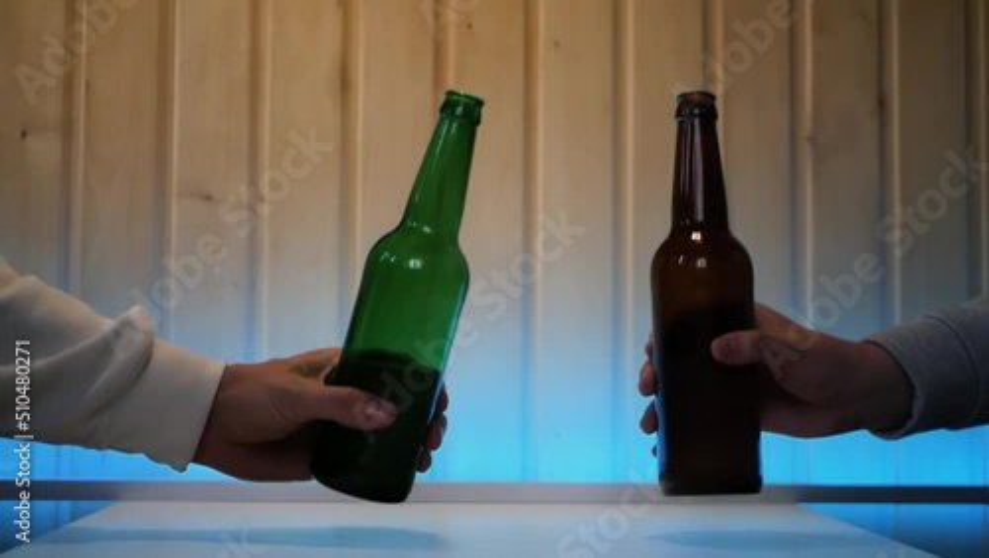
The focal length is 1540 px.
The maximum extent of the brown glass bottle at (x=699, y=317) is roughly 9.4 inches.
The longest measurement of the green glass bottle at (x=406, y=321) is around 10.1 inches.
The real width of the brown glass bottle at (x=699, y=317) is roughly 2.3 inches.
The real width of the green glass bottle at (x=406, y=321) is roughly 2.5 inches.
